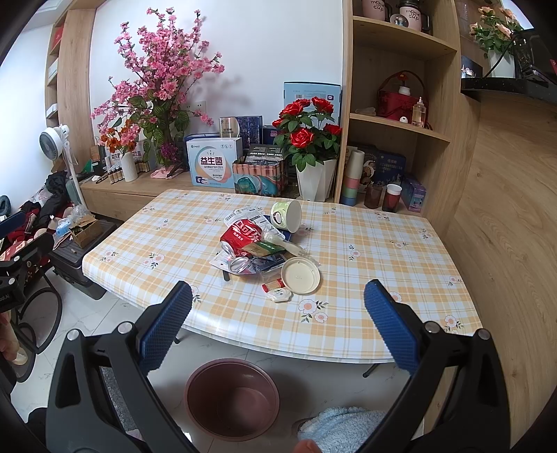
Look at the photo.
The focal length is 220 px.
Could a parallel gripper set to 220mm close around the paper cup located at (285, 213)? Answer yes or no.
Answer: Yes.
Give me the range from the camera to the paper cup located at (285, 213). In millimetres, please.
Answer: 538mm.
